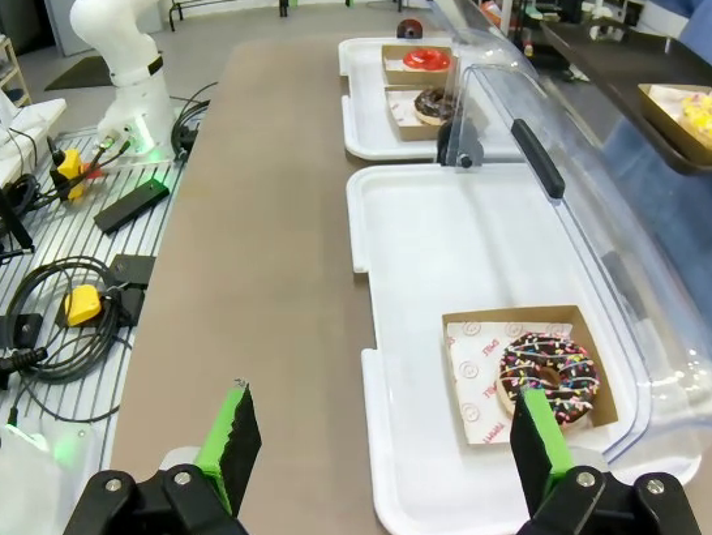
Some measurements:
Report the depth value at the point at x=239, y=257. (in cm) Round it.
54 cm
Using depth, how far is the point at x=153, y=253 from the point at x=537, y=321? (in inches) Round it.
24 in
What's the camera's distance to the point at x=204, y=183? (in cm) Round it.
65 cm
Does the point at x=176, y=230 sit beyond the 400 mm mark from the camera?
yes
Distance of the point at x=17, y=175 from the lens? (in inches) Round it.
34 in
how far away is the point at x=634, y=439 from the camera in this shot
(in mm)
216 mm
